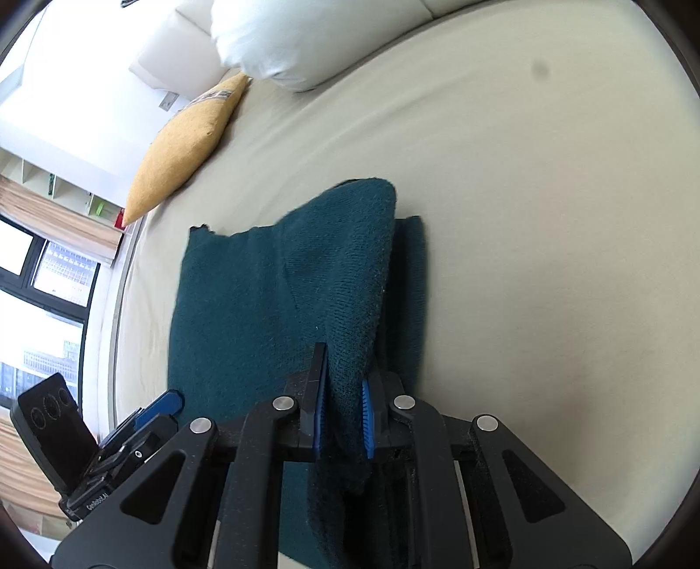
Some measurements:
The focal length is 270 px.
Q: Compute the depth of the spot at (481, 160) in camera coordinates. I need it in metres. No need to be exact. Answer in JSON.
A: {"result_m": 0.18}
Q: Which lies at the greater depth: the spot at (397, 59) or the sheet near (546, 218)? Answer in JSON.
A: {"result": "spot at (397, 59)"}
Q: Depth of the spot at (346, 103) from the viewer, in metres? No need to be exact. Answer in JSON.
A: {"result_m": 0.29}
Q: How far from the spot at (397, 59) is the sheet near (546, 218), in metres? No need to be exact. Answer in JSON.
A: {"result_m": 0.28}
Q: Work out how far the spot at (150, 155) is from the camera's viewpoint. I need it in metres. No need to be exact. Answer in JSON.
A: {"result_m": 0.56}
Q: Pick the nearer of the spot at (391, 68) and the spot at (540, 419). Answer in JSON.
A: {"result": "spot at (540, 419)"}
